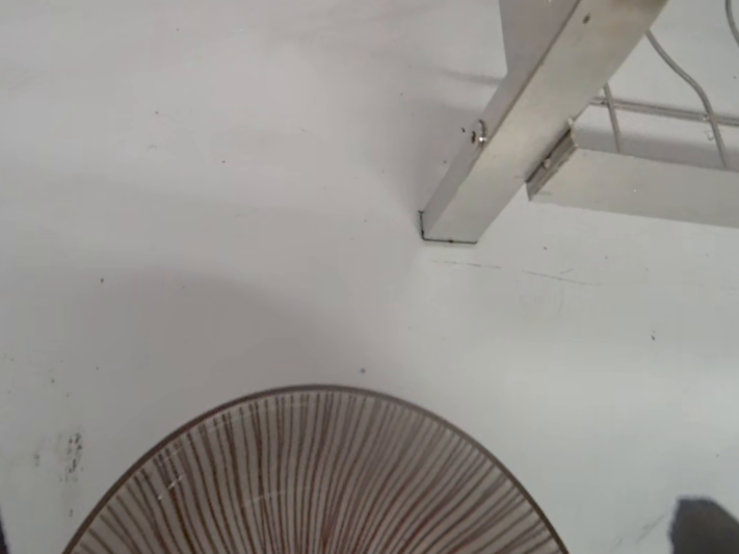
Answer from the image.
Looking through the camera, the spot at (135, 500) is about 149 mm away.
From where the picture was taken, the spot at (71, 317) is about 211 mm away.
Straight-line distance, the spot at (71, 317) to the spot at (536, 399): 146 mm.
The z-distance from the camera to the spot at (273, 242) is 232 mm.
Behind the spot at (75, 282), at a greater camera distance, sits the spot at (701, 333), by 43 mm.
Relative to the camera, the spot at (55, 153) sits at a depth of 225 mm.
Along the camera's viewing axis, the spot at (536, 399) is 236 mm out.
